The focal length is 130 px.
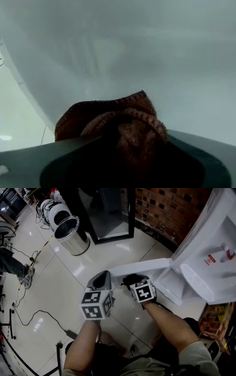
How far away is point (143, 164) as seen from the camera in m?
0.089

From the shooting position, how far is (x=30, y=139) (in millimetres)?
438

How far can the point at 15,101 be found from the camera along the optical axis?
0.608 m

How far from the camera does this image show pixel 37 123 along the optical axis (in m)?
0.490

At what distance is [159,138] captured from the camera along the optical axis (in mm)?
86
